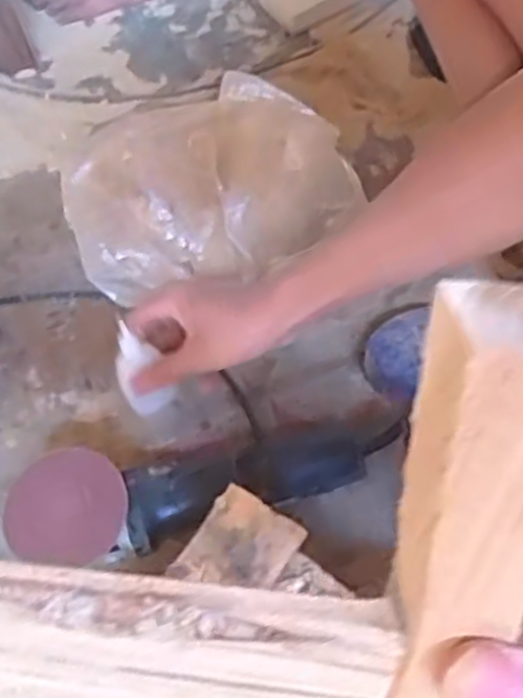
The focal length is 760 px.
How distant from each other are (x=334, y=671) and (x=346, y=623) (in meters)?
0.01

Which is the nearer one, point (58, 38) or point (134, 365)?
point (134, 365)

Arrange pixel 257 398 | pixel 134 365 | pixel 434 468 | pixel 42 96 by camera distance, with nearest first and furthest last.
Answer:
pixel 434 468 → pixel 134 365 → pixel 257 398 → pixel 42 96

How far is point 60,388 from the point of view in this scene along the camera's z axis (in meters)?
0.76

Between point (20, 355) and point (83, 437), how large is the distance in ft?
0.38

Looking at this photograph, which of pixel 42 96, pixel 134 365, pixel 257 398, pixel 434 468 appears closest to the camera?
pixel 434 468

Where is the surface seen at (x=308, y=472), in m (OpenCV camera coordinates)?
(0.040, 0.106, 0.662)

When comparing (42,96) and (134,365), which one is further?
(42,96)

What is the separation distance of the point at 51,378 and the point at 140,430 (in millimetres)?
111

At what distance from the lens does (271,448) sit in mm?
676

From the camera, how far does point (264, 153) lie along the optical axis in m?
0.74

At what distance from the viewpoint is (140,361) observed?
0.62m

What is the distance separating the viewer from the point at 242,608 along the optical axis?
0.17 meters

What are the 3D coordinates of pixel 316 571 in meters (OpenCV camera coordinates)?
(0.036, 0.147, 0.510)

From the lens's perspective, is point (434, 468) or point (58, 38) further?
point (58, 38)

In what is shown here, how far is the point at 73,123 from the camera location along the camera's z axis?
915 millimetres

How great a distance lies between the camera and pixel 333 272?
0.53 metres

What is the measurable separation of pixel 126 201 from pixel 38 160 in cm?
17.1

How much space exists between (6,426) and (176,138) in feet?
1.11

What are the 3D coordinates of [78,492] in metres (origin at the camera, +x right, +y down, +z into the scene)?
(-0.141, 0.110, 0.591)

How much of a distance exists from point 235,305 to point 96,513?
0.627 ft

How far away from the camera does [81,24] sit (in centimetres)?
98.8

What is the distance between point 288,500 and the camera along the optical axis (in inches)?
25.94
